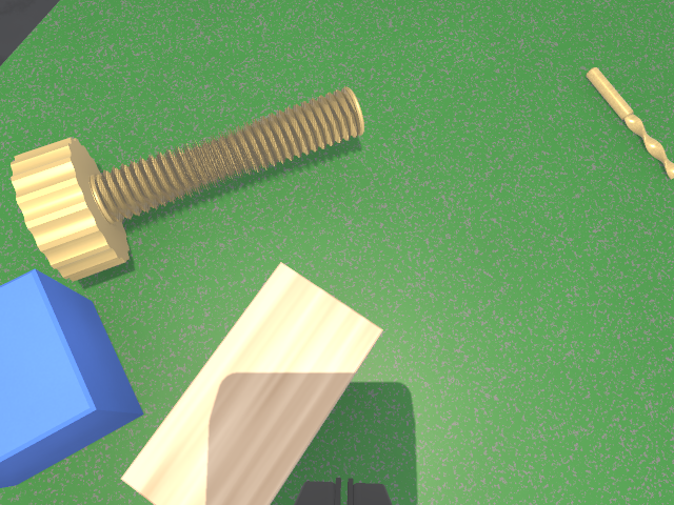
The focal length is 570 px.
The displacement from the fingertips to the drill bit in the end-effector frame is 12 cm right, 8 cm up and 17 cm forward.
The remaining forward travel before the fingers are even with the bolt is 11 cm.
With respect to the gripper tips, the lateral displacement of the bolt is 9 cm left.
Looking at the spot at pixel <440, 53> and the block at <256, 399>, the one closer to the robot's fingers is the block at <256, 399>.
